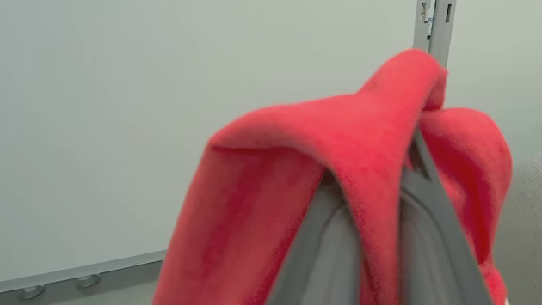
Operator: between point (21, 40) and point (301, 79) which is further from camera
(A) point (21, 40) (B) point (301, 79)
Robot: (B)
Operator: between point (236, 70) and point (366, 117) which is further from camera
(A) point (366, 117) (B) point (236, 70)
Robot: (B)
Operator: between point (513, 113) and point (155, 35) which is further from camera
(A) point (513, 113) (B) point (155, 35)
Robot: (A)
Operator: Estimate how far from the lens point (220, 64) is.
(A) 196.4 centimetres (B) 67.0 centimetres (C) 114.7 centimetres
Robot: (B)
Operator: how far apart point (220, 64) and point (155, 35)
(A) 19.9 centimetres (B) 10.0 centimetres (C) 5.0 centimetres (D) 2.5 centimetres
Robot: (B)
